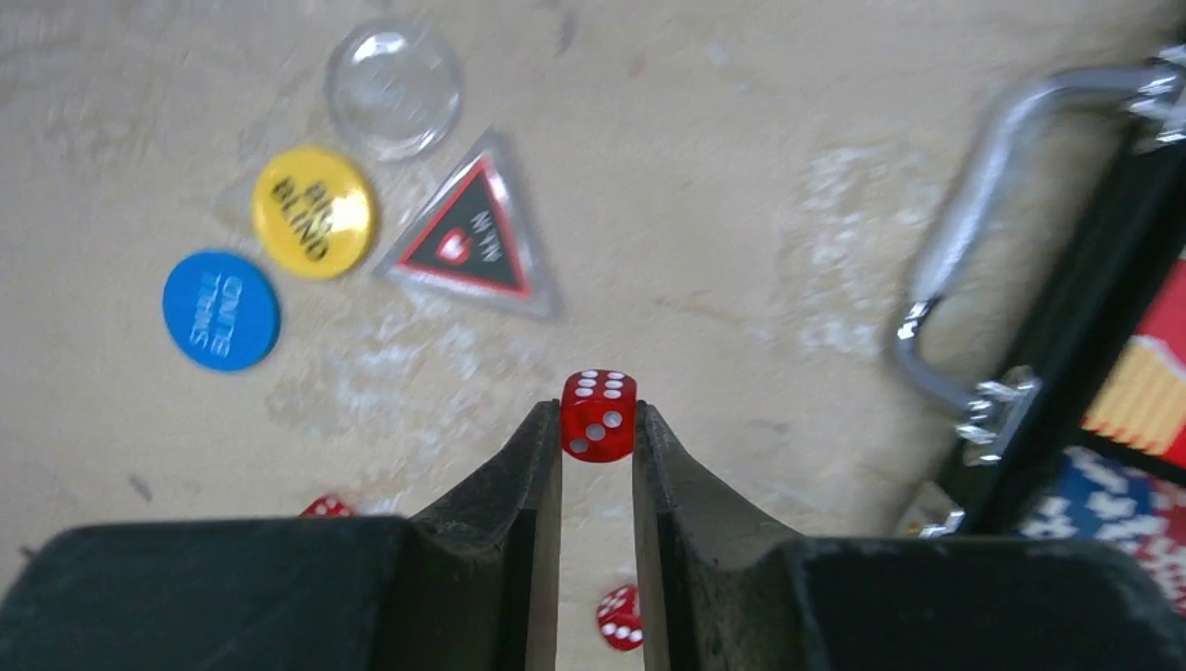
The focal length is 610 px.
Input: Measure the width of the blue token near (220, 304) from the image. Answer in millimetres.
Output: ~51 millimeters
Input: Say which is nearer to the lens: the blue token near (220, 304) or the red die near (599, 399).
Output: the red die
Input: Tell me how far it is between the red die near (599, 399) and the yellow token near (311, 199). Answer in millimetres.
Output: ~162 millimeters
